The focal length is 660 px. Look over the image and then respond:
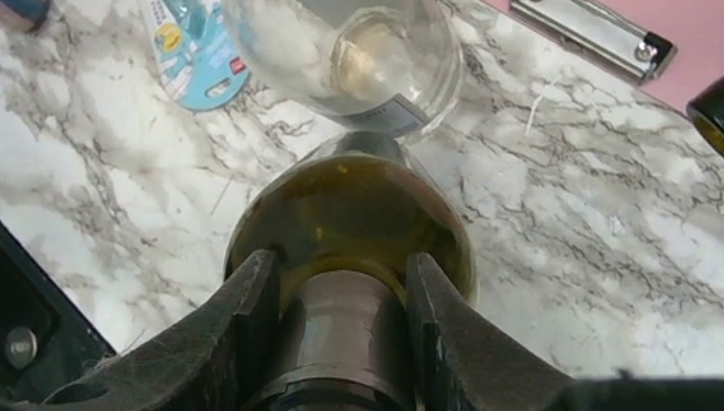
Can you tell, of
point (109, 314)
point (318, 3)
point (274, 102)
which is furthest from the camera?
point (109, 314)

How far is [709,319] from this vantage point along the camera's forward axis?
342 millimetres

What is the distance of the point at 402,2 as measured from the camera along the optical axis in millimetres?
290

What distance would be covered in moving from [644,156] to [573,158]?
3.8 centimetres

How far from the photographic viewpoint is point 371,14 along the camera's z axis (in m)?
0.28

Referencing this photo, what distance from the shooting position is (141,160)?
1.584 feet

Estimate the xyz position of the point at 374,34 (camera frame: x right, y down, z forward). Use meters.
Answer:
(0.006, -0.075, 0.284)

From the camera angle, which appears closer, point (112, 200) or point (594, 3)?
point (594, 3)

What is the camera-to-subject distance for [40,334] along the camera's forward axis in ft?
1.62

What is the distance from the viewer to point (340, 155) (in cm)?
19.3

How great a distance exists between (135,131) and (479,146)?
0.26 meters

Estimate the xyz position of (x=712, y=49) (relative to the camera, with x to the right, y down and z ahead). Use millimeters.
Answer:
(191, -85, 351)

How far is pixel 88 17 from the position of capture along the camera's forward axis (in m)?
0.52

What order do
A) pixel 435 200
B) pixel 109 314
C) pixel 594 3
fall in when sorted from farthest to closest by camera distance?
pixel 109 314 > pixel 594 3 > pixel 435 200

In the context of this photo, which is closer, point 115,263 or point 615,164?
point 615,164

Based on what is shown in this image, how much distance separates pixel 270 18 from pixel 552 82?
19.2cm

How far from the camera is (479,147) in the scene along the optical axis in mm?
394

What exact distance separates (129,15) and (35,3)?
84 mm

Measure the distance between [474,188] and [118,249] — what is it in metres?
0.26

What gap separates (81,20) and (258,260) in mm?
455

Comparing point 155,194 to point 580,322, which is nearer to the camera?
point 580,322

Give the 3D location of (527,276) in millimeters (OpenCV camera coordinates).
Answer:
(95, 41, 377)

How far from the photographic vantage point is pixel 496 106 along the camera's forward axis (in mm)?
393
